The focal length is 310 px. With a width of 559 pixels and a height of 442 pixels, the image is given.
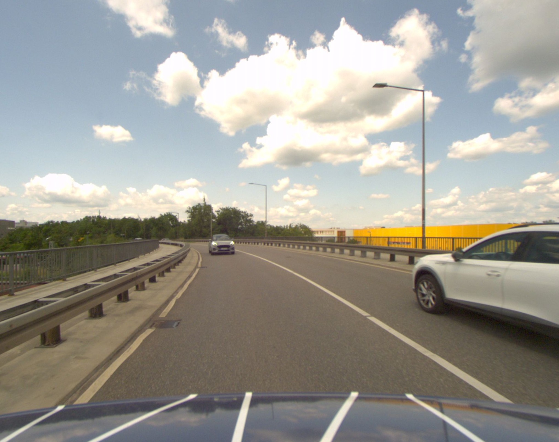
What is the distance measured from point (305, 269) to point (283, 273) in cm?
163

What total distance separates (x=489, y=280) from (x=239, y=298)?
5.20m

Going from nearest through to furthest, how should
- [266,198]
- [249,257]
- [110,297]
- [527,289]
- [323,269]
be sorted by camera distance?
[527,289], [110,297], [323,269], [249,257], [266,198]

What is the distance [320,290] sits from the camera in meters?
8.70

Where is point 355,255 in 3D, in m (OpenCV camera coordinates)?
(4.14, 1.97, 17.85)

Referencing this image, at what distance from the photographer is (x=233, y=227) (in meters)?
72.1

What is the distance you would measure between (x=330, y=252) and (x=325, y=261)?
540 cm

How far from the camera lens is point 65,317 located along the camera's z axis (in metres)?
3.63

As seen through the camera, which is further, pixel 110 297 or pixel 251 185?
pixel 251 185

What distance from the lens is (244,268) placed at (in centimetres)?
1437

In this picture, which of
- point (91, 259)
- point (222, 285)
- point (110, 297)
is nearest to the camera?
point (110, 297)

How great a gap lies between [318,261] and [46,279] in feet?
41.3

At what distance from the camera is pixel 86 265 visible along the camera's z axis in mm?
10374

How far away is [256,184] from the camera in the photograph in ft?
147

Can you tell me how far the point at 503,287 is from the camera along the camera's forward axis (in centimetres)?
419

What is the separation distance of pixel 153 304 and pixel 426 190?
14.5 meters

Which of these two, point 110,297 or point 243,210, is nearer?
point 110,297

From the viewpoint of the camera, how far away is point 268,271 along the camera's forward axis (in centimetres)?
1321

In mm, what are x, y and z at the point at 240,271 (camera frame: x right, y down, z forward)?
(-1754, 2202, 13564)

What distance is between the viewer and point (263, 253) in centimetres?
2461

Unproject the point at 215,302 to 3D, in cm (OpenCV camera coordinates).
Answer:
(-157, 200, 743)

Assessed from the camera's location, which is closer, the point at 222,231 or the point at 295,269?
the point at 295,269

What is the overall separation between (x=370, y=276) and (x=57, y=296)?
955cm
